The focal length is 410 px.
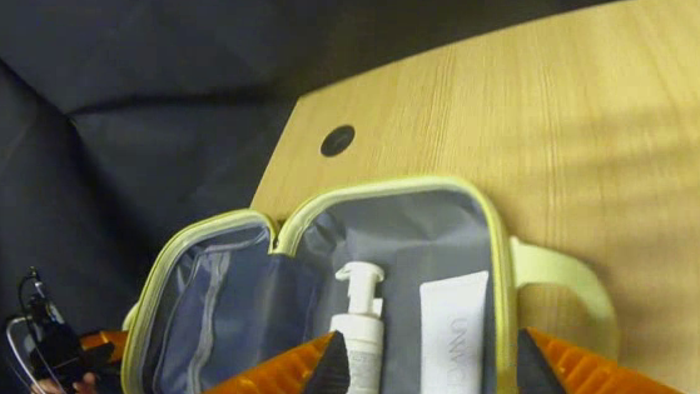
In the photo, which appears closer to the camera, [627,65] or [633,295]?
[633,295]

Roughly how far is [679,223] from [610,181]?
71mm

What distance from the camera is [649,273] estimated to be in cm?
22.0

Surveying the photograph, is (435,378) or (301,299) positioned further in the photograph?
(301,299)

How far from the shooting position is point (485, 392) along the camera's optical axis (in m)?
0.24

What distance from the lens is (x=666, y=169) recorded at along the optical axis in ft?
0.80

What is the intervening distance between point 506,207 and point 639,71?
0.20 metres

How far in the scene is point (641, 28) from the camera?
30.8 cm

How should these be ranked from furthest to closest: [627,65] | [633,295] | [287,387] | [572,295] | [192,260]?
[192,260], [627,65], [572,295], [633,295], [287,387]

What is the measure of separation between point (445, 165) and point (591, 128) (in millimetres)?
149

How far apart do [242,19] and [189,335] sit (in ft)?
1.39

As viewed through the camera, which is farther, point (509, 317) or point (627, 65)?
point (627, 65)

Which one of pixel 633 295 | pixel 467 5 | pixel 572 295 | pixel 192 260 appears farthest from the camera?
pixel 192 260

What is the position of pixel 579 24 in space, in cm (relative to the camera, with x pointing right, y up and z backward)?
(25.4, 22.2, -36.2)

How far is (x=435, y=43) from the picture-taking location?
454 mm

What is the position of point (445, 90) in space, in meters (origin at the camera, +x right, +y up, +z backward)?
(0.109, 0.141, -0.443)

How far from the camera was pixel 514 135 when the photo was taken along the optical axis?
0.35 metres

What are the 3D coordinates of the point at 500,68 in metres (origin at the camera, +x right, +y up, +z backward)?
(0.166, 0.165, -0.407)

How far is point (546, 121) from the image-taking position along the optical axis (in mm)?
337

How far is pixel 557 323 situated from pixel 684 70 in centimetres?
28.8

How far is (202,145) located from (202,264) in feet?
0.86

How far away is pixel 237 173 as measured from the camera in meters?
0.68

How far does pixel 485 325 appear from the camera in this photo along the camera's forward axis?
267 millimetres
